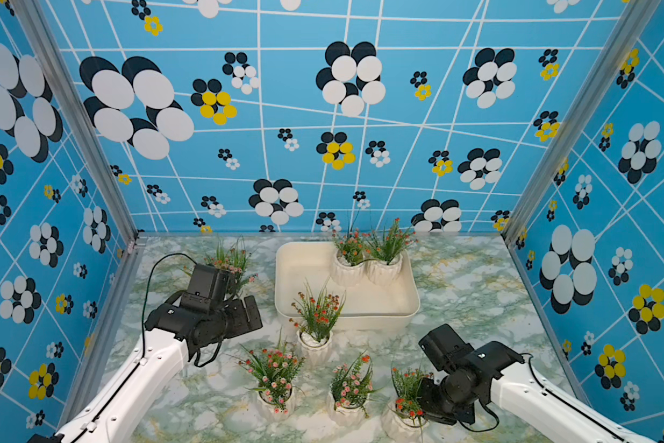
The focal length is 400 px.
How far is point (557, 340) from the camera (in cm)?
104.5
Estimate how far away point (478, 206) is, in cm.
118.5
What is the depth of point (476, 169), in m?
1.086
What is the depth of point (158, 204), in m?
1.185
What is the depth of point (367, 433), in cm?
86.0
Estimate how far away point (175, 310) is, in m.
0.585
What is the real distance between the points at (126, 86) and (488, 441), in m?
1.122
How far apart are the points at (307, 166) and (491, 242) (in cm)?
61.4
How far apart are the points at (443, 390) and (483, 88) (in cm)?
69.5
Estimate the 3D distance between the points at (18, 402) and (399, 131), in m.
1.039
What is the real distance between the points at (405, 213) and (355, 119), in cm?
36.4
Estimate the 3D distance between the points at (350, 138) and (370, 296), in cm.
42.5
